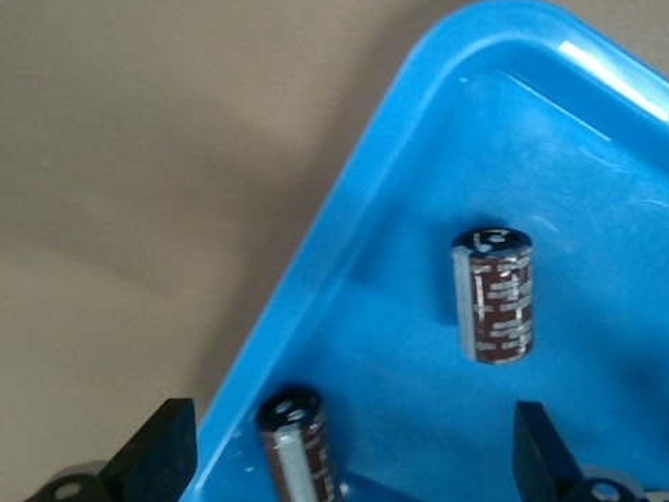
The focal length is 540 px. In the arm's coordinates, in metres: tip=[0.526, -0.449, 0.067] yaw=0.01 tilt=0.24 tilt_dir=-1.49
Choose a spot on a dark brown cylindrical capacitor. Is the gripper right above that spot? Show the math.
Dark brown cylindrical capacitor: pixel (490, 257)
Spot straight below the gripper: (361, 319)
Offset right in the picture: about 0.048 m
Offset up in the picture: about 0.039 m
Picture right, in the arm's axes = (cos(yaw), sin(yaw)) = (cos(0.01), sin(0.01)) = (1.000, 0.010)
Picture up, in the arm's axes = (-sin(yaw), cos(yaw)) = (-0.010, 1.000)
Move = offset right * picture right + offset up * picture up = 0.048 * (1.000, 0.010) + 0.039 * (-0.010, 1.000) = (0.048, 0.039) m
Goal = tip + move = (0.526, -0.449) + (0.048, 0.039) = (0.574, -0.410) m
Length of the move = sqrt(0.048^2 + 0.039^2) = 0.062 m
Lined up (within 0.02 m)? 0.062 >= 0.02, so no
